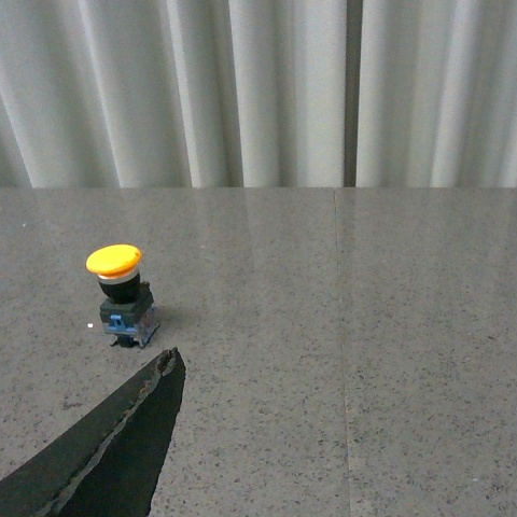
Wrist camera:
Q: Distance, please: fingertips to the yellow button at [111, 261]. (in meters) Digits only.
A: 0.265
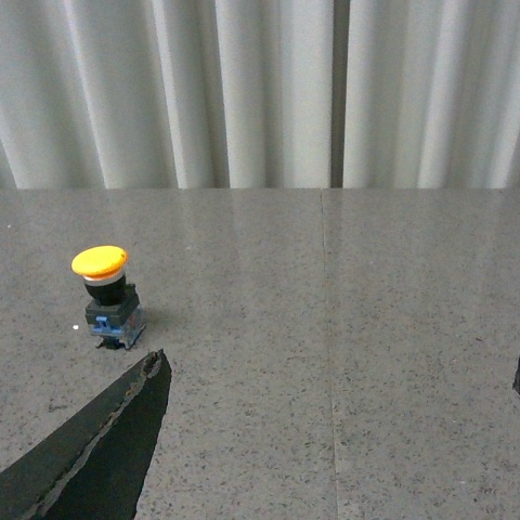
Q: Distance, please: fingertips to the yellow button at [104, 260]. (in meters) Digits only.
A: 0.266
